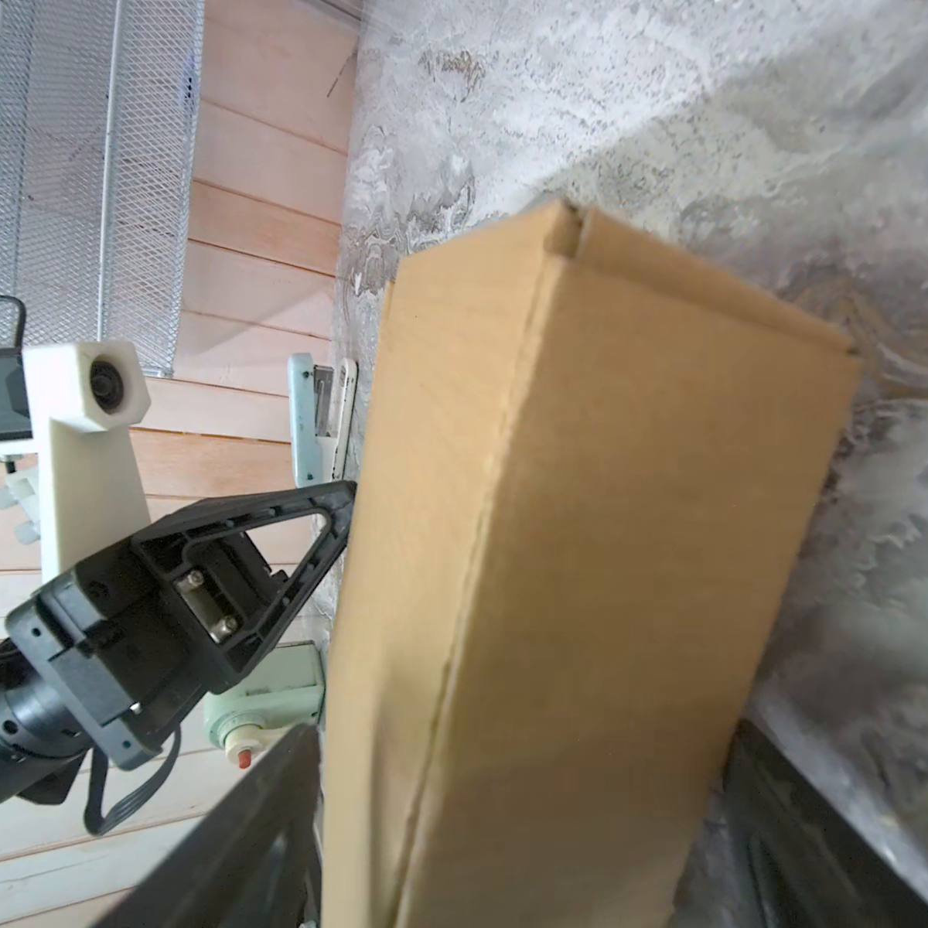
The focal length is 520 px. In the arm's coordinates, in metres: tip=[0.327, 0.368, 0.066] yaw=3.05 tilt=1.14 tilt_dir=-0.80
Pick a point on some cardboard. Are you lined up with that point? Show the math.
Cardboard: pixel (609, 411)
Going straight down, the gripper lands at: (715, 712)
Gap right in the image ~ 0.040 m (as if seen from straight overhead; perspective puts the point's pixel left of the landing spot)
Gap up in the image ~ 0.050 m
Image right, in the arm's axes = (cos(yaw), sin(yaw)) = (cos(3.05), sin(3.05)) = (-0.996, 0.091)
Image up, in the arm's axes = (-sin(yaw), cos(yaw)) = (-0.091, -0.996)
Move = gap right * image right + gap up * image up = 0.040 * (-0.996, 0.091) + 0.050 * (-0.091, -0.996) = (-0.044, -0.046) m
Target = tip + move = (0.327, 0.368) + (-0.044, -0.046) = (0.283, 0.322) m
Length of the move = sqrt((-0.044)**2 + (-0.046)**2) = 0.064 m
Lined up (within 0.02 m)? 0.064 >= 0.02, so no
